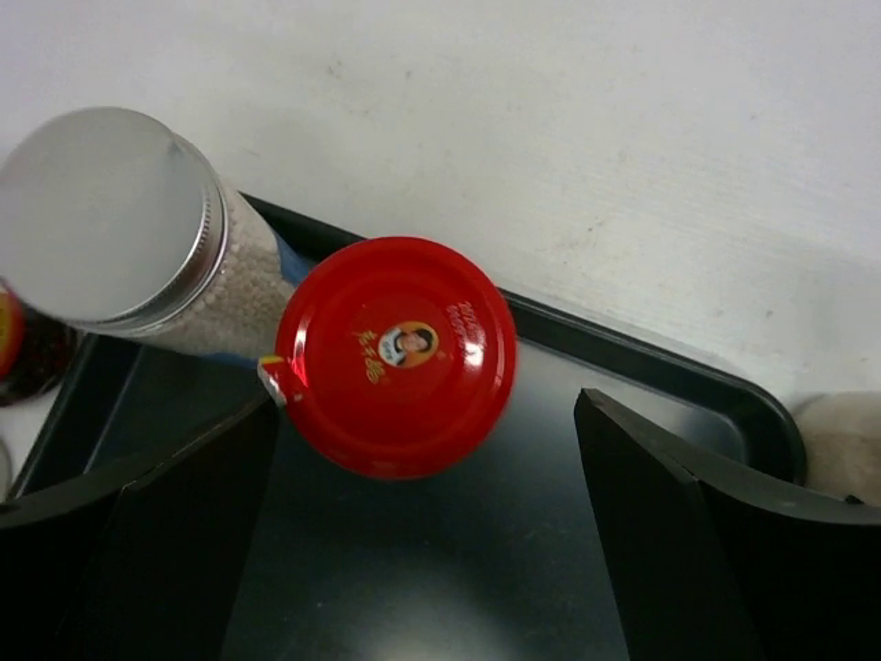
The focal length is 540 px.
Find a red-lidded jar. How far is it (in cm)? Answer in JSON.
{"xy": [390, 371], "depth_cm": 14.4}
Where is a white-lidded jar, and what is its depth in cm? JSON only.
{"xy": [127, 240], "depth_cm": 13.6}
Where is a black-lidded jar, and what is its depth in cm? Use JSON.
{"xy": [37, 344], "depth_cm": 25.3}
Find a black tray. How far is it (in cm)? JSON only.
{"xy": [475, 561], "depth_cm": 26.6}
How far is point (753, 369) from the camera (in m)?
0.279
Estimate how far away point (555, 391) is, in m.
0.278
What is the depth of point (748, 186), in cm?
29.4
